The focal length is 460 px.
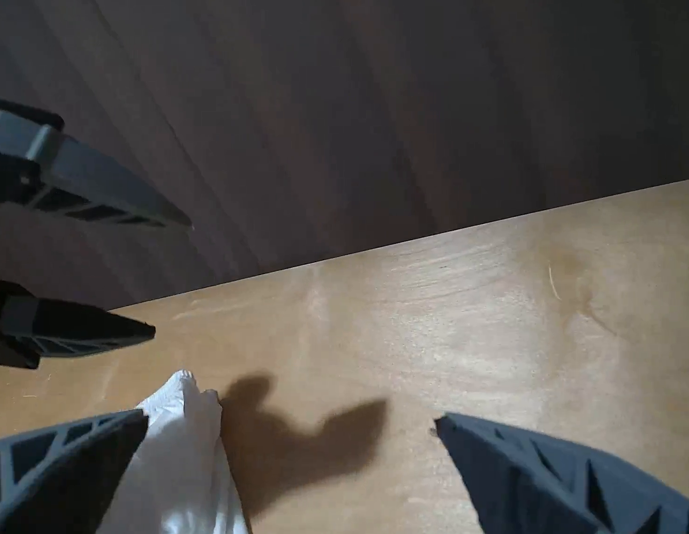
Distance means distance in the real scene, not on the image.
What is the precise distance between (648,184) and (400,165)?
468 millimetres

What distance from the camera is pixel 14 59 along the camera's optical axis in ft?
3.33

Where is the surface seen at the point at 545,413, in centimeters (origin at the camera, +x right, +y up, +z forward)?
(9.6, -6.8, 21.3)

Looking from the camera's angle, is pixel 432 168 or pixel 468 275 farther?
pixel 432 168

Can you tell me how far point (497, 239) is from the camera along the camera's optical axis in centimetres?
33.9

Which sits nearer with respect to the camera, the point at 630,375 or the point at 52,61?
the point at 630,375

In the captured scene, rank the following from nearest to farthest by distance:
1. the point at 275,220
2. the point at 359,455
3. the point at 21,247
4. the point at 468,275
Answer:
the point at 359,455 < the point at 468,275 < the point at 275,220 < the point at 21,247

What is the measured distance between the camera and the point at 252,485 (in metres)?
0.25

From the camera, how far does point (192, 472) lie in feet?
0.82

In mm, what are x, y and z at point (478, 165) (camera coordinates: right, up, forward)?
(265, 199, 911)

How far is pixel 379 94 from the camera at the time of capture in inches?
34.43

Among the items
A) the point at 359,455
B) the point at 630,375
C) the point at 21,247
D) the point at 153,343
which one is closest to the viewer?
the point at 630,375

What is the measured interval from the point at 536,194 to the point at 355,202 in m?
0.38

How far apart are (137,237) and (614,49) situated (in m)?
1.22

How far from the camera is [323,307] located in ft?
1.20

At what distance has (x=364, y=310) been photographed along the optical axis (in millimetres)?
340

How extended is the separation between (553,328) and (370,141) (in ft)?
2.44

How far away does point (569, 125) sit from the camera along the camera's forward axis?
0.81m

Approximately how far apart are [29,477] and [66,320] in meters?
0.18

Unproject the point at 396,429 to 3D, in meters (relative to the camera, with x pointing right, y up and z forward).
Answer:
(0.029, -0.087, 0.242)

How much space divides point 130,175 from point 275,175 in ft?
2.93

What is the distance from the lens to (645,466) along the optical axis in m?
0.17

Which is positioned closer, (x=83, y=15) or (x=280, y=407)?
(x=280, y=407)
